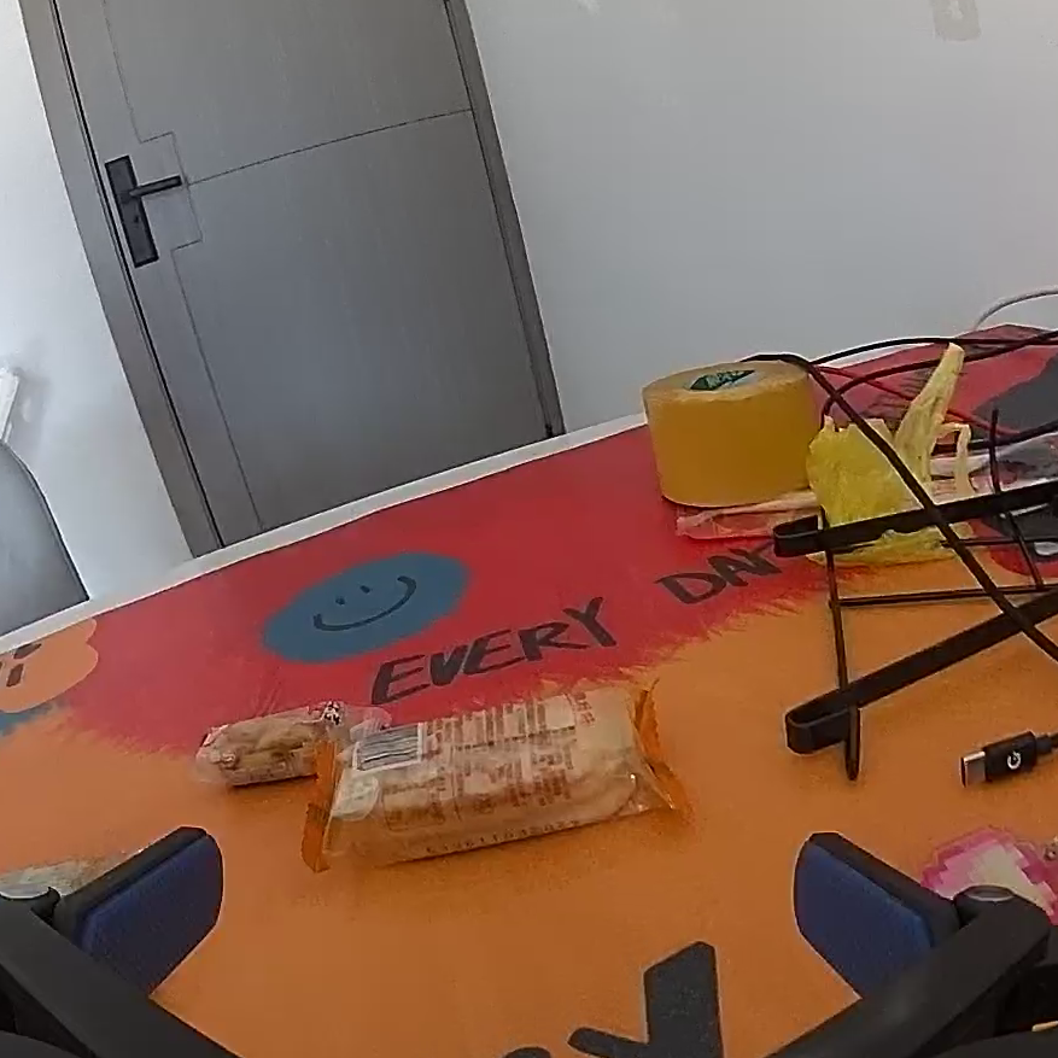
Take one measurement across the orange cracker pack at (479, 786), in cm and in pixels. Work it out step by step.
Real size ≈ 3.9 cm
Edge pixels: (464, 712), (492, 846)
Size in the image = sqrt((492 - 464)^2 + (846 - 712)^2) = 137 px
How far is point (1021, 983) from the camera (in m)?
0.074
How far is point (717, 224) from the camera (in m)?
1.043
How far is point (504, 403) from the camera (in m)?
1.939
